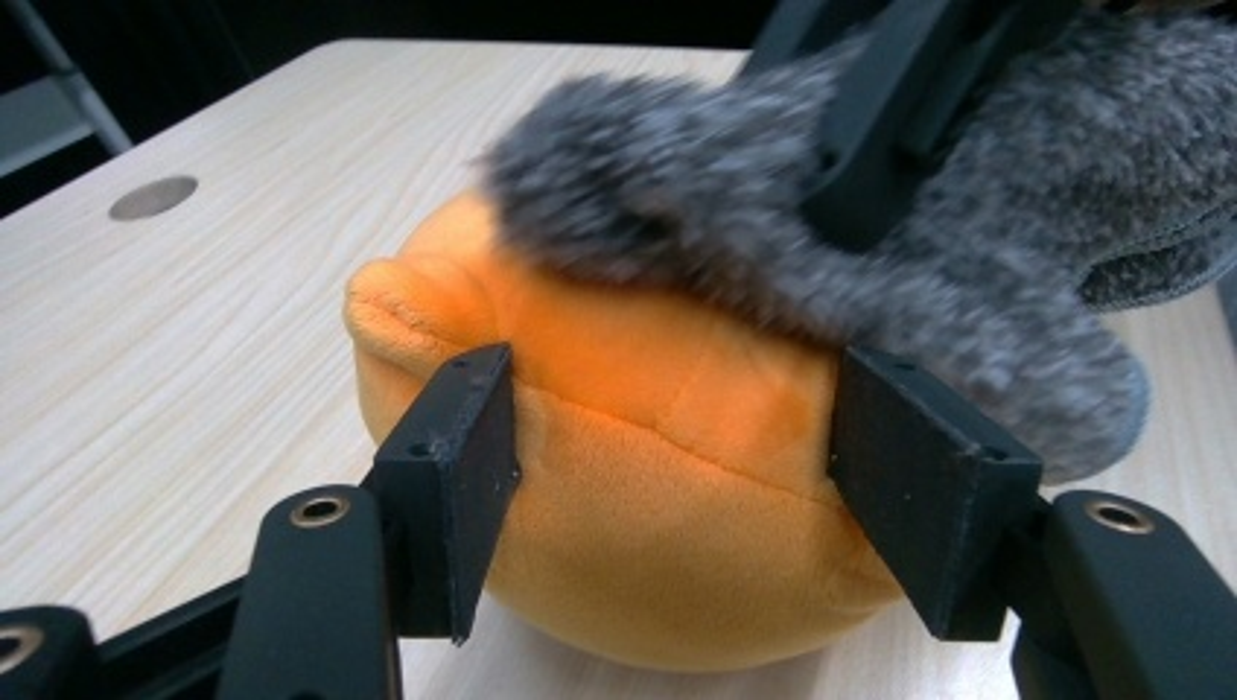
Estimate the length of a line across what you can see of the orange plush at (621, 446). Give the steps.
True size ≈ 6.0 cm
Endpoints: (542, 627), (687, 296)
Size in pixels = √((687 − 542)² + (627 − 296)²) = 361 px
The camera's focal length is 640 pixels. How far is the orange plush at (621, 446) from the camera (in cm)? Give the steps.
Distance from the camera = focal length × true size ÷ size in pixels = 640 × 6.0 ÷ 361 = 10.6 cm
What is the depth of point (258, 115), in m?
0.449
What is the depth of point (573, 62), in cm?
44.8
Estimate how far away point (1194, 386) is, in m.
0.200
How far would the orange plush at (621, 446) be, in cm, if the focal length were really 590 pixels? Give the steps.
Distance from the camera = focal length × true size ÷ size in pixels = 590 × 6.0 ÷ 361 = 9.8 cm
